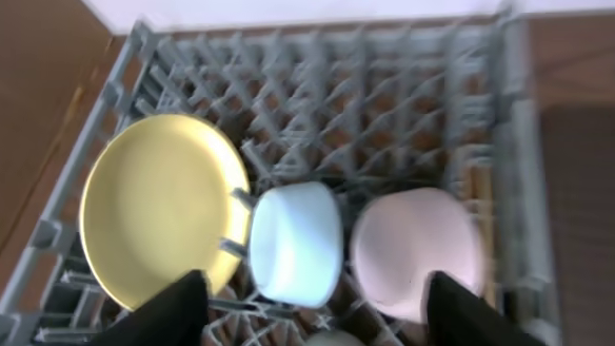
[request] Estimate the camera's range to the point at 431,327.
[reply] 3 inches
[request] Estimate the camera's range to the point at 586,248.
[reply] 13 inches
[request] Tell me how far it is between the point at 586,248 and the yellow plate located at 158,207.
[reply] 17 inches
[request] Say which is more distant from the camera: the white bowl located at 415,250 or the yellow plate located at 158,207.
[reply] The yellow plate
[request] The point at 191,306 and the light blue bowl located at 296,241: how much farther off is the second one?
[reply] 7 inches
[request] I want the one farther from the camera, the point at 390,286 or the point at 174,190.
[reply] The point at 174,190
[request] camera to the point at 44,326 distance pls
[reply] 15 inches
